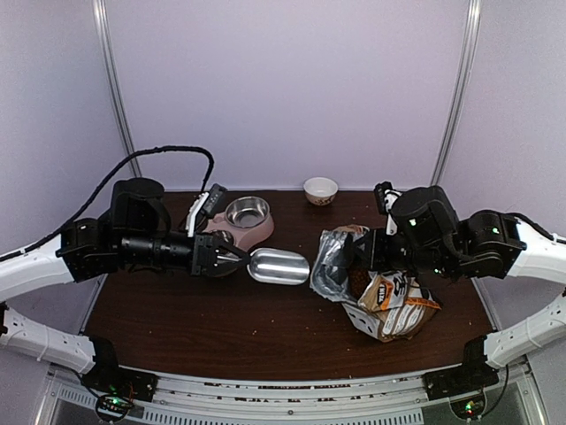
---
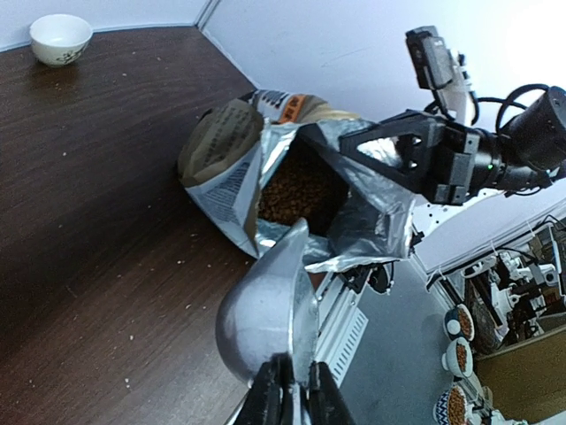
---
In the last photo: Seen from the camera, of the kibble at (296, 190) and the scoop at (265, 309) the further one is the kibble.
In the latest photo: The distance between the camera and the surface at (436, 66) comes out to 196 mm.
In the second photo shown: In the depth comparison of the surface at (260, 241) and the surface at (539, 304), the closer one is the surface at (260, 241).
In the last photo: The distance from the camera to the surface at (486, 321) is 1295 mm.
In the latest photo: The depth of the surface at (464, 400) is 545 mm.
